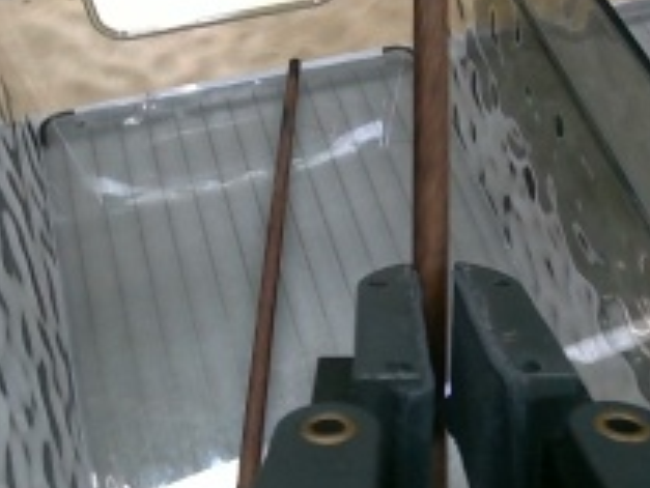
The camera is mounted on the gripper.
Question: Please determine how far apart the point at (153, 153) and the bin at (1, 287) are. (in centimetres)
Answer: Straight line: 9.5 cm.

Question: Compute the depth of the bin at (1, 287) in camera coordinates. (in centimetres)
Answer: Looks like 16.9 cm.

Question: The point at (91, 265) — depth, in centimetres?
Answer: It's about 22.9 cm away.

